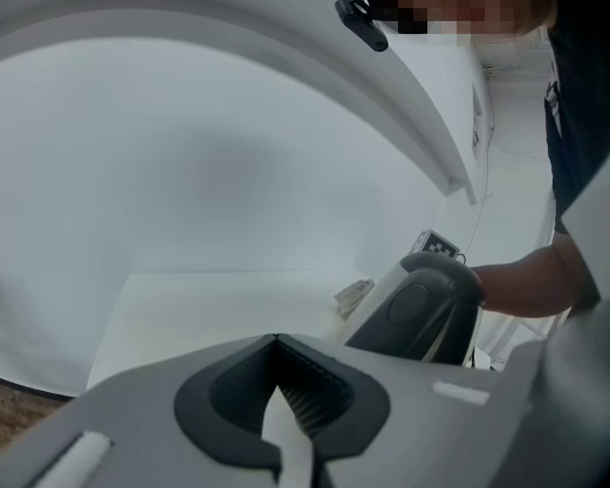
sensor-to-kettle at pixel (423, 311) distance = 8.7 centimetres
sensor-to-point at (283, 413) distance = 16.5 centimetres
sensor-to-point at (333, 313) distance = 41.4 centimetres
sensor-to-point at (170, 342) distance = 20.4 centimetres
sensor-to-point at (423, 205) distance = 96.9 centimetres
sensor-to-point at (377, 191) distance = 68.1 centimetres
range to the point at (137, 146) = 24.4 centimetres
